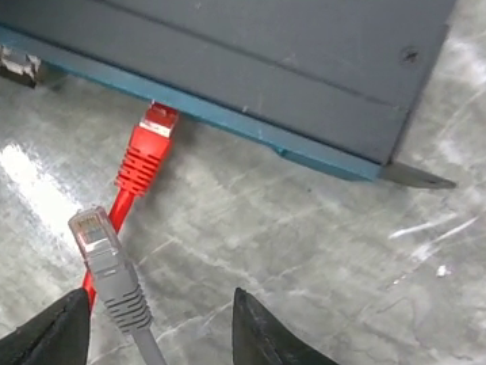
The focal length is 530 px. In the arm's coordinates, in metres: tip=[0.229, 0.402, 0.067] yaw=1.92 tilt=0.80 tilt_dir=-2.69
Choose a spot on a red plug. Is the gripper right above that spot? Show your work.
Red plug: at (149, 144)
Where the gripper would land: (179, 274)
Offset right in the picture ~ -0.008 m
Offset up in the picture ~ 0.046 m
Picture right, in the arm's axes = (cos(yaw), sin(yaw)) = (cos(1.92), sin(1.92)) = (-0.342, 0.940)
Picture up, in the arm's axes = (-sin(yaw), cos(yaw)) = (-0.940, -0.342)
Move = offset right * picture right + offset up * picture up = -0.008 * (-0.342, 0.940) + 0.046 * (-0.940, -0.342) = (-0.041, -0.023) m
Goal = tip + move = (0.229, 0.402) + (-0.041, -0.023) = (0.188, 0.379) m
Length of the move = sqrt((-0.041)**2 + (-0.023)**2) = 0.047 m
Lined up (within 0.02 m)? 0.047 >= 0.02, so no
